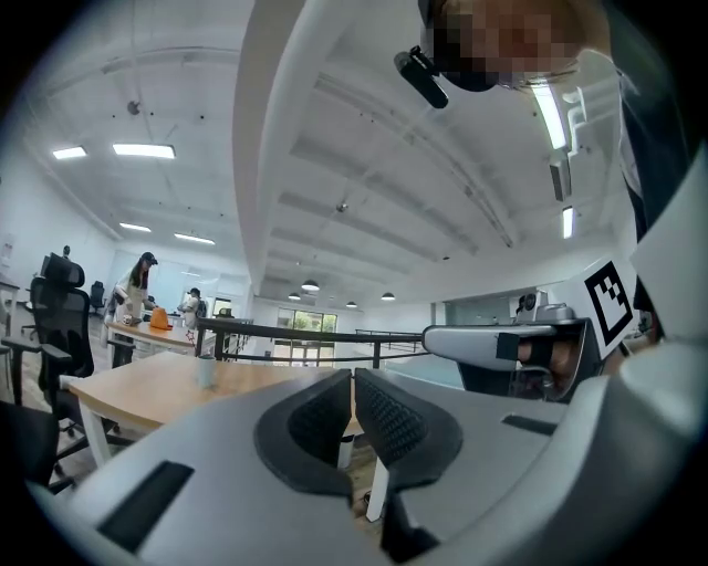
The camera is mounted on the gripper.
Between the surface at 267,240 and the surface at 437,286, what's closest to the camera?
the surface at 267,240
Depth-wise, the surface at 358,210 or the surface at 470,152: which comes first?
the surface at 470,152
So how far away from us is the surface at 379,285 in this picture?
approximately 8.98 m
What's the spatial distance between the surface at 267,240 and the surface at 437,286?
approximately 7.21 m
